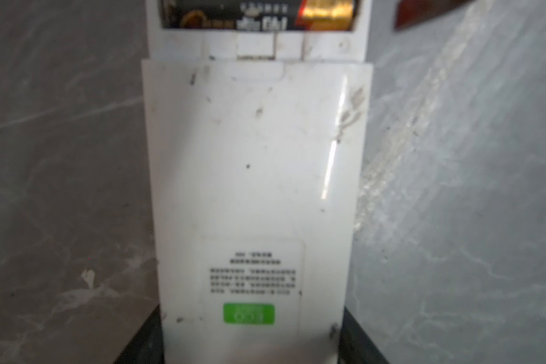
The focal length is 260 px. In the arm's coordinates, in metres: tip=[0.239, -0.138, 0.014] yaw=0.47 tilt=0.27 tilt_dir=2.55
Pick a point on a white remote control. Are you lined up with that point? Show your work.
White remote control: at (254, 163)
Where the gripper would land: (250, 306)
Gap right in the picture ≈ 0.003 m
Gap up in the picture ≈ 0.058 m
Picture right, in the arm's axes = (cos(yaw), sin(yaw)) = (cos(0.47), sin(0.47)) = (0.892, 0.453)
Picture up, in the arm's axes = (-sin(yaw), cos(yaw)) = (-0.453, 0.892)
Move = gap right · picture right + gap up · picture up = 0.003 · (0.892, 0.453) + 0.058 · (-0.453, 0.892) = (-0.024, 0.053) m
Goal = tip + move = (0.239, -0.138) + (-0.024, 0.053) = (0.215, -0.085) m
Distance to move = √((-0.024)² + 0.053²) = 0.058 m
Lined up (within 0.02 m)? 0.058 ≥ 0.02, so no
